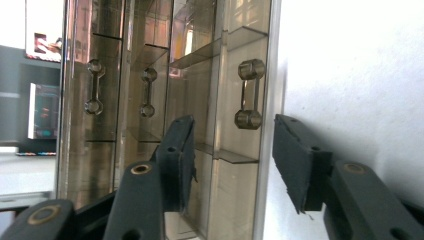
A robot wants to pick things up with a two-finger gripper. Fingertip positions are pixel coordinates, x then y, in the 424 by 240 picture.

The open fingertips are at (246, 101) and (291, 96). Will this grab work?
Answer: Yes

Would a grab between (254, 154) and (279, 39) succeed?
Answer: Yes

